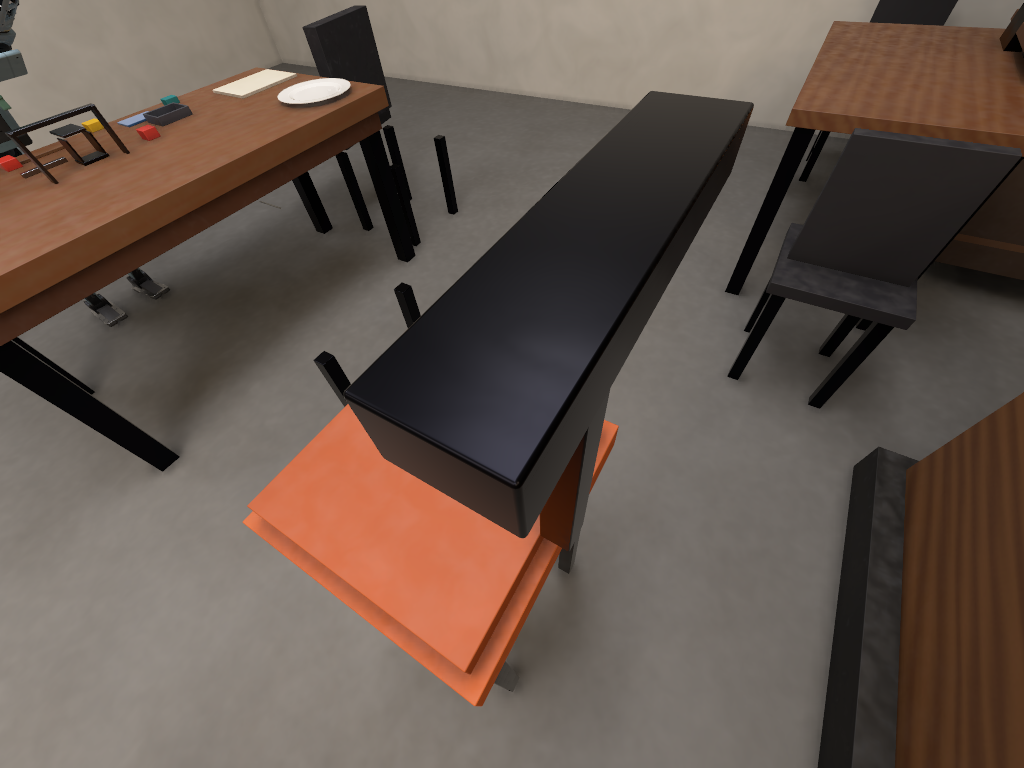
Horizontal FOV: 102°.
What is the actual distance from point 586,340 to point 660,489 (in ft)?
4.410

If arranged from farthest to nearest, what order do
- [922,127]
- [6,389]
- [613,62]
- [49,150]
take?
[613,62] > [6,389] > [49,150] > [922,127]

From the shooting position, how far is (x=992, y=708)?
0.686m

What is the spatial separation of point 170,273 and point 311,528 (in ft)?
8.289

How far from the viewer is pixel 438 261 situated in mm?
2189

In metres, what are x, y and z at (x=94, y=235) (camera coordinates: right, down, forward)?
(-1.089, -0.387, 1.076)

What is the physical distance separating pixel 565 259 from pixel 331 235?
8.669ft

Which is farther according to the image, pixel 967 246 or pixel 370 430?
pixel 967 246

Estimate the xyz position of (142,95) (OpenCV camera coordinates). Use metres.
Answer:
(-3.498, -2.731, 3.905)

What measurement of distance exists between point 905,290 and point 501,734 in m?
1.605

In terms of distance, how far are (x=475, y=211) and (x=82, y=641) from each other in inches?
95.13

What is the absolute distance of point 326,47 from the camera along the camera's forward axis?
1.856 m

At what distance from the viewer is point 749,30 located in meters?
2.626

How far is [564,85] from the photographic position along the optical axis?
341.6cm

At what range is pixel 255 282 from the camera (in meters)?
2.180

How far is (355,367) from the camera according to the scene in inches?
69.14

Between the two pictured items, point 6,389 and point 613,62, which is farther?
point 613,62

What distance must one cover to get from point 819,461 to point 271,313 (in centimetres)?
236.1

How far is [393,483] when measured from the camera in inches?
22.00

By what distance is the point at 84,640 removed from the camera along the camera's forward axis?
1173mm

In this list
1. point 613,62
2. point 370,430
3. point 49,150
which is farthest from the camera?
point 613,62

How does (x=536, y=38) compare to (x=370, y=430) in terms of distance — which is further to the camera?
(x=536, y=38)

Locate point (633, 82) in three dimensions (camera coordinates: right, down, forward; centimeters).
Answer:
(92.7, -230.2, 314.9)
